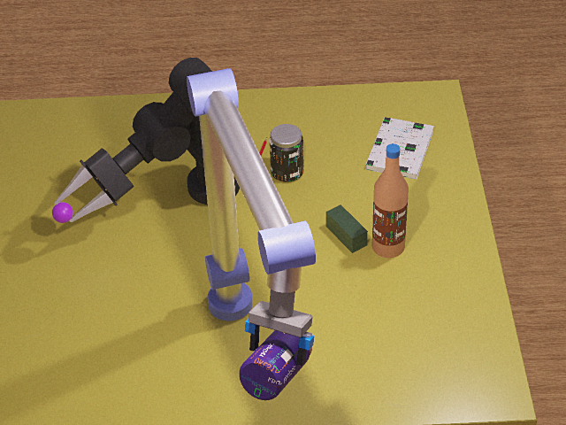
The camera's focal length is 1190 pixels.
Can you tell how far the jar at x=271, y=366 is from the camera?
Answer:
200 centimetres
What distance separates the book at x=409, y=142 from the camera?
Answer:
298 centimetres
distance from camera to the bottle at x=390, y=207?
Answer:
261 centimetres
Who's closer to the camera, the spot at pixel x=278, y=242 or the spot at pixel x=136, y=242?
Answer:
the spot at pixel x=278, y=242
Is the spot at pixel x=160, y=374 farther from the camera than the spot at pixel x=325, y=161?
Answer:
no
What distance is there between the book at x=409, y=142 and the spot at pixel x=278, y=165?
Answer:
35 centimetres
Which is farther away in this picture, the spot at pixel x=278, y=165 or the spot at pixel x=214, y=379?
Answer:
the spot at pixel x=278, y=165
From this vantage point, how far off is the block at x=346, y=228?
Answer:
272 centimetres
